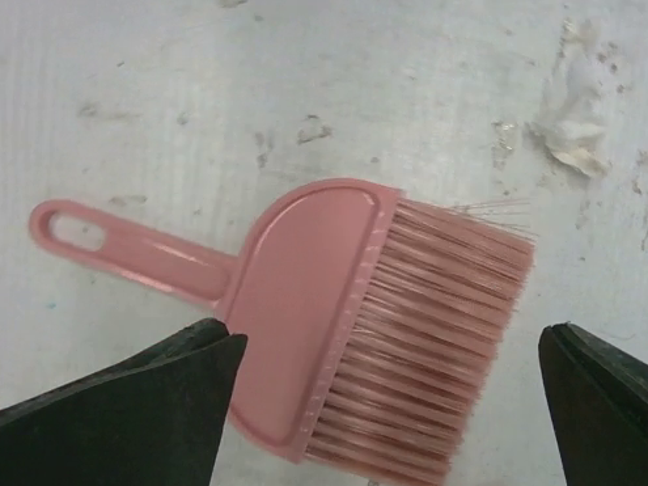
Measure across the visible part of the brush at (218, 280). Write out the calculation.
Real span ~ 19.9 cm
Edges: (30, 213), (485, 375)
Span in the image = sqrt((485 - 30)**2 + (375 - 213)**2) = 483 px
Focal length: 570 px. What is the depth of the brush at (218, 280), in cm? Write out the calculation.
Distance = focal length * real span / span in the image = 570 * 19.9 / 483 = 23.5 cm
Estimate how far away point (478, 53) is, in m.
0.23
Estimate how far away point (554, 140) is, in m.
0.23
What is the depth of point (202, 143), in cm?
22.9
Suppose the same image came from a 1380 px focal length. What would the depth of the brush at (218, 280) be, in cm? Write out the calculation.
Distance = focal length * real span / span in the image = 1380 * 19.9 / 483 = 56.9 cm
